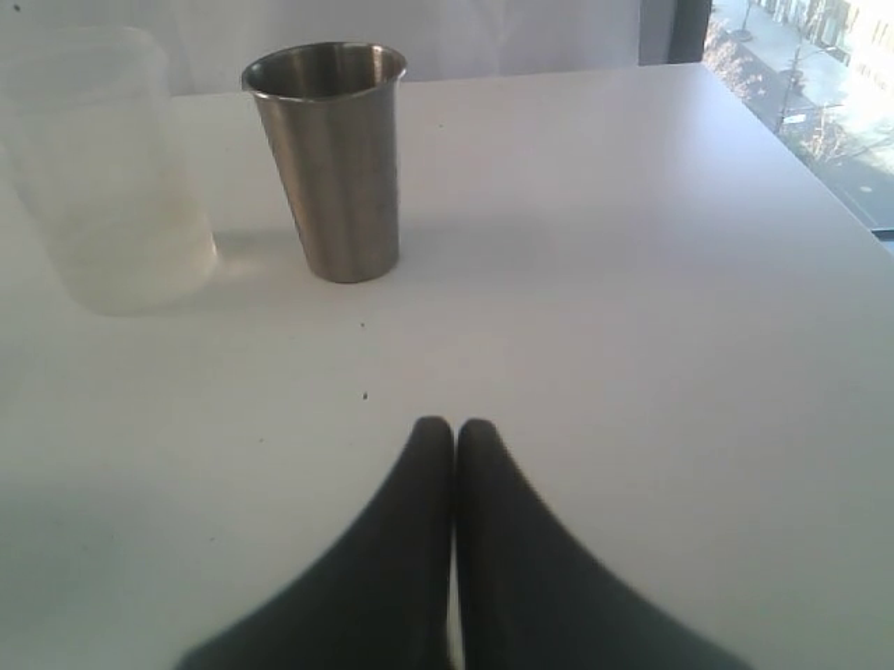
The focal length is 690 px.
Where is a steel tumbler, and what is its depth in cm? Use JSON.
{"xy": [330, 157], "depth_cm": 36.6}
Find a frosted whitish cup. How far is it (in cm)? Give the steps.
Location: (104, 175)
Edges: (64, 31), (139, 310)
Size in pixels = √((139 − 64)² + (310 − 31)²) = 289 px
Real size ≈ 15.8 cm
Depth = focal length × real size / size in pixels = 690 × 15.8 / 289 = 37.7 cm
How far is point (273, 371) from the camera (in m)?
0.368
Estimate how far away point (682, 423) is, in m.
0.320
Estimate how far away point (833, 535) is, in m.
0.269
